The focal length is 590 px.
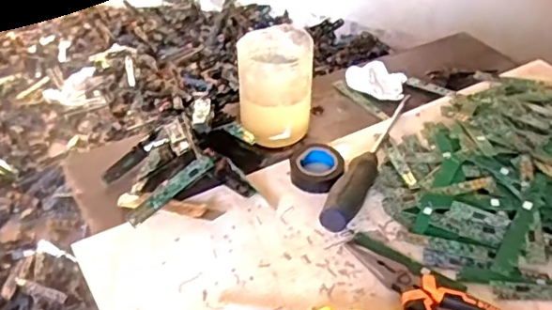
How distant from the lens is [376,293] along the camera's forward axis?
1.518ft

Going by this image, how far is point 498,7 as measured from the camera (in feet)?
4.28

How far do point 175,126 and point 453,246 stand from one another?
10.95 inches

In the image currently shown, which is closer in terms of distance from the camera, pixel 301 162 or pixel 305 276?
pixel 305 276

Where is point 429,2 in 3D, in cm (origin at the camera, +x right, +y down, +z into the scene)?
(34.1, -33.9, 130.9)

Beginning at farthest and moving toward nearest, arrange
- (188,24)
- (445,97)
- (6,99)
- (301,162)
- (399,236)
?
(188,24), (6,99), (445,97), (301,162), (399,236)

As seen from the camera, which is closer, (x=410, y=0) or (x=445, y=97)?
(x=445, y=97)

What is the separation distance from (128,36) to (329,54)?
1.621 ft

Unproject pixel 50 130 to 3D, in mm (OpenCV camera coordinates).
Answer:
(-478, -53, 1249)

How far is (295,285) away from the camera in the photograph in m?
0.47

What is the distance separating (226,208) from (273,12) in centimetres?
100.0

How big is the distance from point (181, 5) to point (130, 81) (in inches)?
10.60

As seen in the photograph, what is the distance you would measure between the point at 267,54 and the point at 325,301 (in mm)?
268

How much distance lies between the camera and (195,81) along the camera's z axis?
1305 mm

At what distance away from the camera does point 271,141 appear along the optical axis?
0.60 m

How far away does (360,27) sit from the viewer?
138.3 centimetres

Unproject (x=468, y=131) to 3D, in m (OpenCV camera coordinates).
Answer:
(0.185, -0.022, 0.567)

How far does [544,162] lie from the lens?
0.52m

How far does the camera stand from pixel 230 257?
0.49m

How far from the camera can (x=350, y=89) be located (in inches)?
26.73

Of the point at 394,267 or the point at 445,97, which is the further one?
the point at 445,97

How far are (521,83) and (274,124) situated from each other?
29.3cm

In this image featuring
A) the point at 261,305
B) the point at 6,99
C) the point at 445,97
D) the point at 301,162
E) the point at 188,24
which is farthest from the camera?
the point at 188,24
